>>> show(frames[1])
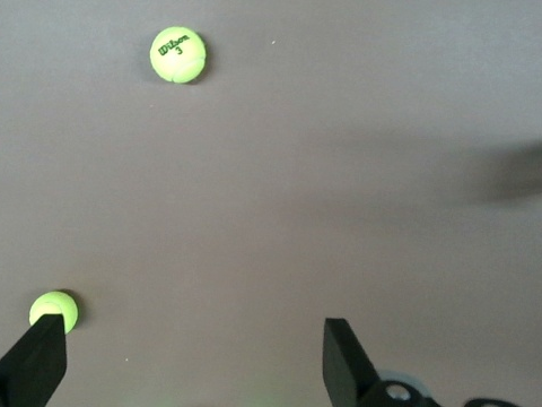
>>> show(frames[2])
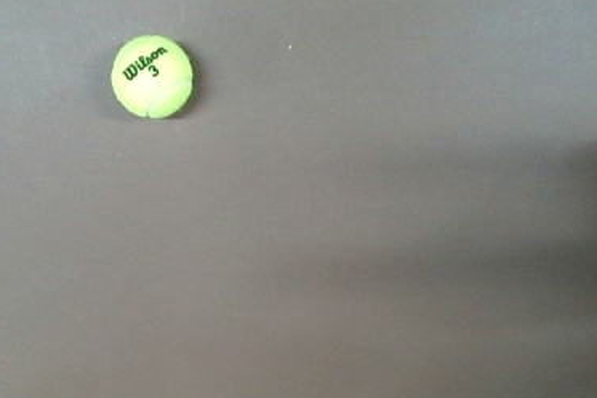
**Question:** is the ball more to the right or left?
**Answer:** Left.

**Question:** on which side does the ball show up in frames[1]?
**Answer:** Left.

